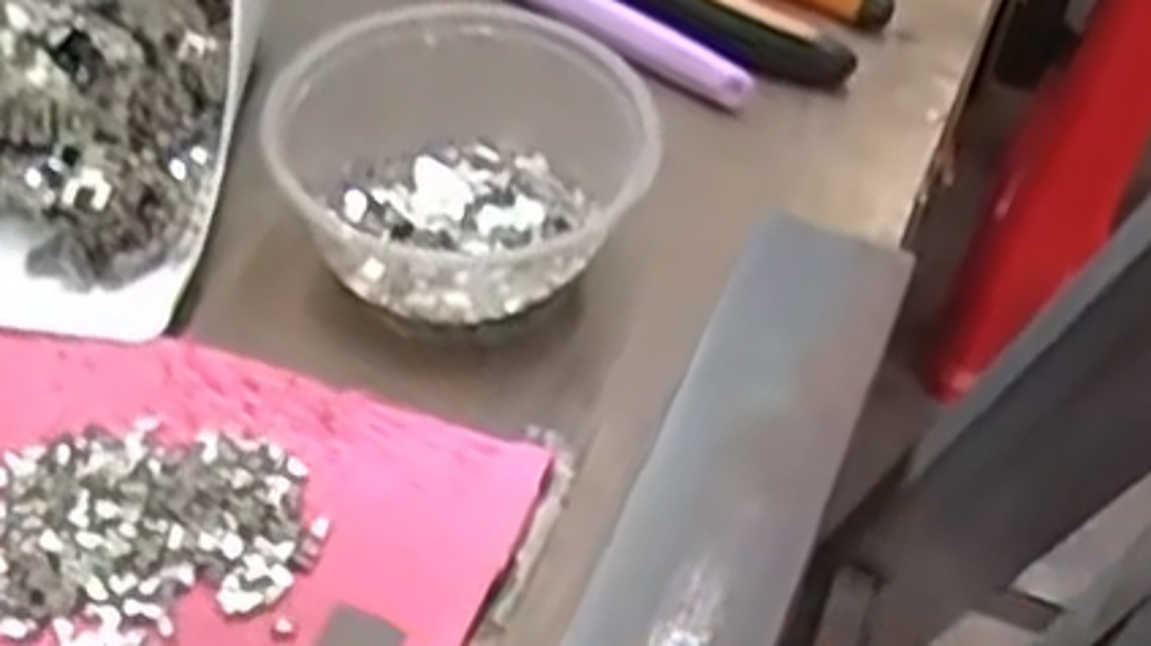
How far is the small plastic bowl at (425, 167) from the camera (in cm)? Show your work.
Edge pixels: (262, 157), (661, 157)
Actual span ~ 11.4 cm
Span in the image = 661 - 262 = 399 px
Focal length ~ 1630 px
Distance = focal length * actual span / span in the image = 1630 * 11.4 / 399 = 46.6 cm
